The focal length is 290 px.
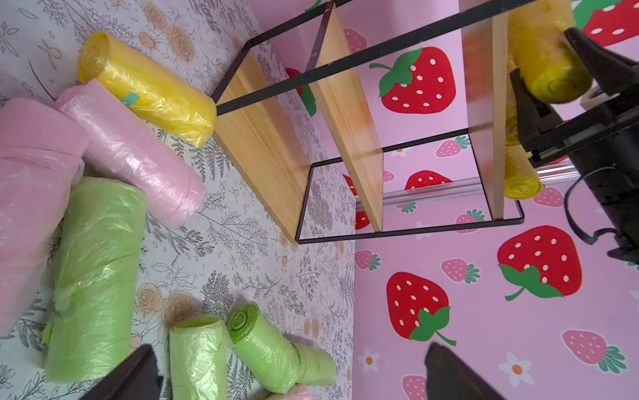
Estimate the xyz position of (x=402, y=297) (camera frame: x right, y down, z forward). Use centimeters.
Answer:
(22.8, 25.6, 83.5)

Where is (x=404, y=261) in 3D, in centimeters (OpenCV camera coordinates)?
(24.8, 17.2, 88.2)

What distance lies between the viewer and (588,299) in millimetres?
681

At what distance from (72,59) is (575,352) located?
37.39 inches

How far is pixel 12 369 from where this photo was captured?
180mm

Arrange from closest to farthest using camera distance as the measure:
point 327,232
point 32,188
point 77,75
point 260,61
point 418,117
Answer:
1. point 32,188
2. point 77,75
3. point 260,61
4. point 327,232
5. point 418,117

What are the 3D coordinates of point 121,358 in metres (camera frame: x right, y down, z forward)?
(-0.152, 0.113, 0.210)

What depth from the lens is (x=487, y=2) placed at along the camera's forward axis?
0.24 metres

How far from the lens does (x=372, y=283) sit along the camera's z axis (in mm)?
886

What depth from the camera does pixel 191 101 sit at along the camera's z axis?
11.85 inches

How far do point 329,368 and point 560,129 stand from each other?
45.9 centimetres

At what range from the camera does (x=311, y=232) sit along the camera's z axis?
0.63 metres

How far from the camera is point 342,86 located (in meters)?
0.40

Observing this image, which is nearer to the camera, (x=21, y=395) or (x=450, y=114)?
(x=21, y=395)

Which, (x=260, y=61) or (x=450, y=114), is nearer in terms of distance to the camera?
(x=260, y=61)

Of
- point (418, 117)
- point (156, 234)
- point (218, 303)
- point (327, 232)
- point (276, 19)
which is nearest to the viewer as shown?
point (156, 234)

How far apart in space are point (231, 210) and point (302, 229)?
21.2 cm

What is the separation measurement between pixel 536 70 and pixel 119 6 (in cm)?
43.4

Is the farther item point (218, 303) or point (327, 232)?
point (327, 232)

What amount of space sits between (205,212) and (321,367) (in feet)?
1.03

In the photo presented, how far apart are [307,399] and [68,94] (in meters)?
0.46

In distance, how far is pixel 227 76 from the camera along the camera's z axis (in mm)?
414

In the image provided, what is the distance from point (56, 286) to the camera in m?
0.19
